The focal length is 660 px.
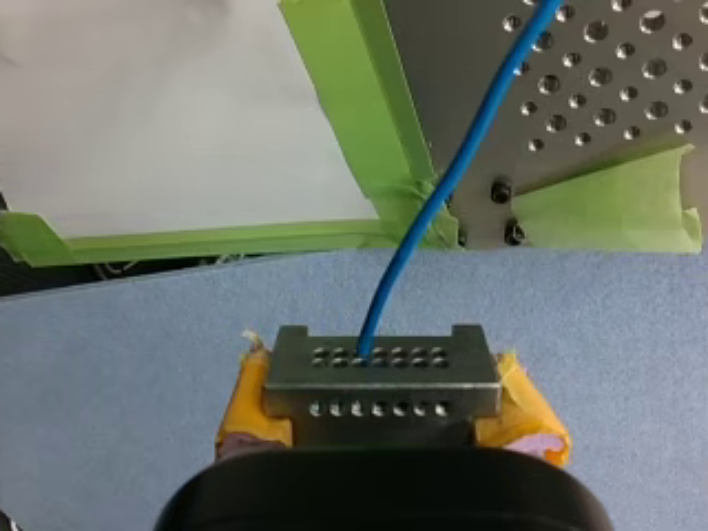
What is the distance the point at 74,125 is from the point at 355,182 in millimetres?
166

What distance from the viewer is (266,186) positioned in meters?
0.382

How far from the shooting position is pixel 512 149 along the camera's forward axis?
313 millimetres

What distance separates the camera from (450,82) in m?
0.295

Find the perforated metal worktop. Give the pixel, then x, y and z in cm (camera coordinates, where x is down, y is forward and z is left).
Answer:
[693, 109], at (-6.4, 27.5, -14.0)

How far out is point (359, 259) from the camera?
1.373ft

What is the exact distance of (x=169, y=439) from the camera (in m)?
0.547

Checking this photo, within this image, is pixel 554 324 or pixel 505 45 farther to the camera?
pixel 554 324

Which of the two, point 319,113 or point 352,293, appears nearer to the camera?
point 319,113

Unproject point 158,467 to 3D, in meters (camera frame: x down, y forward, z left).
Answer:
(0.173, 0.571, 0.167)

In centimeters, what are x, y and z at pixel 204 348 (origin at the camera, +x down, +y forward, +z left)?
(6.0, 48.5, 10.8)

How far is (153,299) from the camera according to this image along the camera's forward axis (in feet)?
1.537

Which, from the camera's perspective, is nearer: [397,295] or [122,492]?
[397,295]

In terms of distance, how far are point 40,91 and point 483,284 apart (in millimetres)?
278

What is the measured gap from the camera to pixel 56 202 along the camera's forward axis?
17.69 inches

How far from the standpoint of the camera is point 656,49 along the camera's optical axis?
260mm

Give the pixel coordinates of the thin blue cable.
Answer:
(423, 211)

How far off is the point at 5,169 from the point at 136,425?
224 mm

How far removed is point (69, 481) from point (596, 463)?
0.451m
